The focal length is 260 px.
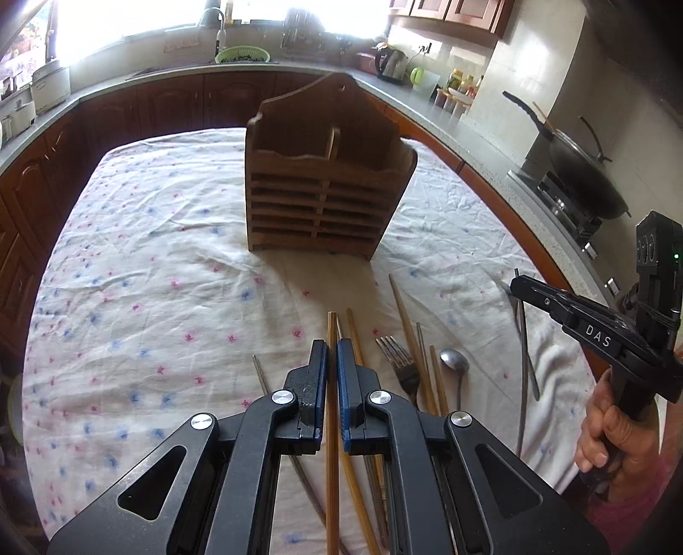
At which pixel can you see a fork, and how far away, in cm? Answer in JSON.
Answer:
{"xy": [399, 363], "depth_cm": 22.8}

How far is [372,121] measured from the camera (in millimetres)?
228

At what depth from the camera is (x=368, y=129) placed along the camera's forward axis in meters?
0.233

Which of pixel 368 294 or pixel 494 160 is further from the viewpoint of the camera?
pixel 494 160

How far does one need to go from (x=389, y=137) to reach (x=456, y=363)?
242 mm

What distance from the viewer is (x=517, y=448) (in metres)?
0.184

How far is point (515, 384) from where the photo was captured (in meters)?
0.235

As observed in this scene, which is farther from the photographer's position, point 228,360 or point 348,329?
point 348,329

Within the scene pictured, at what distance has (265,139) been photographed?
0.743ft

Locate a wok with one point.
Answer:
[584, 170]

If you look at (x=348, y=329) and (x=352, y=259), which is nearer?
(x=348, y=329)

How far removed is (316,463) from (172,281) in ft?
0.694

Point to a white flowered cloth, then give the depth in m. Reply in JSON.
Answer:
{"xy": [149, 299], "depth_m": 0.212}

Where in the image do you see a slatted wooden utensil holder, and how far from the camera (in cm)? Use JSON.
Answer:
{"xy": [324, 196], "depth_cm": 23.1}

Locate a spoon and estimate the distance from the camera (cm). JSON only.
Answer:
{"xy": [454, 363], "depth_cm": 23.8}

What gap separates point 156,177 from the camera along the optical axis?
1.072 ft

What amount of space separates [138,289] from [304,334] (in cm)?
17.4

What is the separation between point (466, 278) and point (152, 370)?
1.225ft

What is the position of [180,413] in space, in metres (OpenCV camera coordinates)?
(-0.114, 0.104, 0.162)

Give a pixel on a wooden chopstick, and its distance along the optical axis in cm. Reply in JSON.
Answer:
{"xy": [331, 426], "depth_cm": 11.1}

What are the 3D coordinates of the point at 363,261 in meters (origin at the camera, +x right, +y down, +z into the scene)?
(0.040, -0.021, 0.300)

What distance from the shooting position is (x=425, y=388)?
0.217 metres

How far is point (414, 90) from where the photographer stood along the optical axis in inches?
41.95
